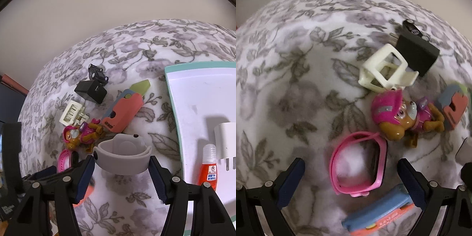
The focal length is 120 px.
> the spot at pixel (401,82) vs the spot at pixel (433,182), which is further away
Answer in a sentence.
I'd go with the spot at pixel (401,82).
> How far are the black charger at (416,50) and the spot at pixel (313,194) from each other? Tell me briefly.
Roughly 7.5 inches.
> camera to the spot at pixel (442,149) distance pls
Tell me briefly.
Approximately 4.4 inches.
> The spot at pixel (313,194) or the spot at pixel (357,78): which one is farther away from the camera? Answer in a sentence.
I'd go with the spot at pixel (357,78).
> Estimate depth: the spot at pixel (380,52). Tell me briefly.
Estimated at 3.9 inches.
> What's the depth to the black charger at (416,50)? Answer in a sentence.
The depth is 4.1 inches.
